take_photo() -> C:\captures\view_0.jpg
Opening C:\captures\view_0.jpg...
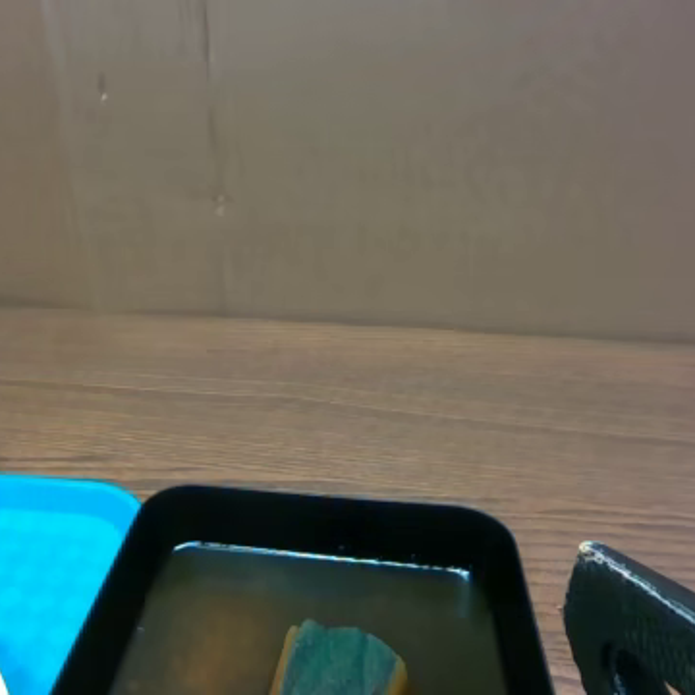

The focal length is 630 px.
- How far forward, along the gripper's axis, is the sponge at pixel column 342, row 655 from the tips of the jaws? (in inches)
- ~4.7 inches
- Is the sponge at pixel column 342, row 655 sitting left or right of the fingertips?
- right
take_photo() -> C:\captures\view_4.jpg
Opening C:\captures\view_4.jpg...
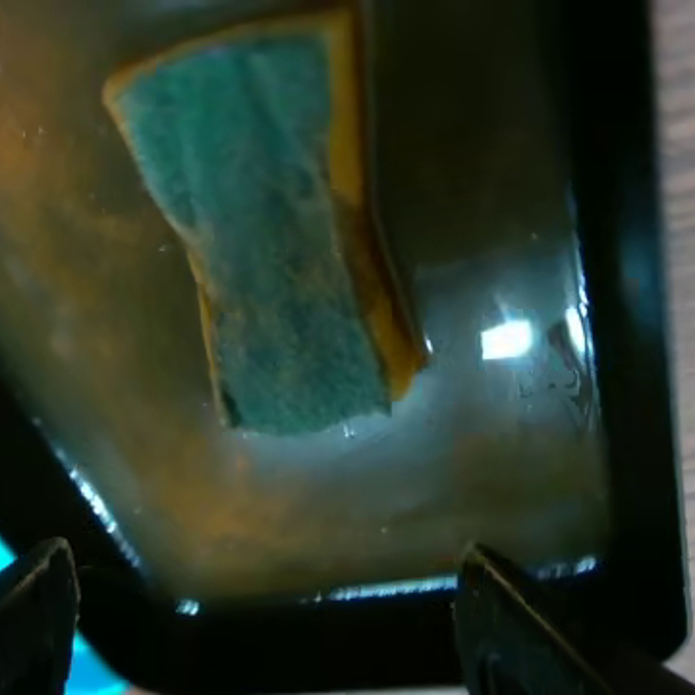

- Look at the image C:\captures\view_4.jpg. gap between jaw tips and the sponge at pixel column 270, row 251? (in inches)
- ~3.0 inches
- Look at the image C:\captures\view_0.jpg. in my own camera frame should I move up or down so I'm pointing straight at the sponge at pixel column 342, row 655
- down
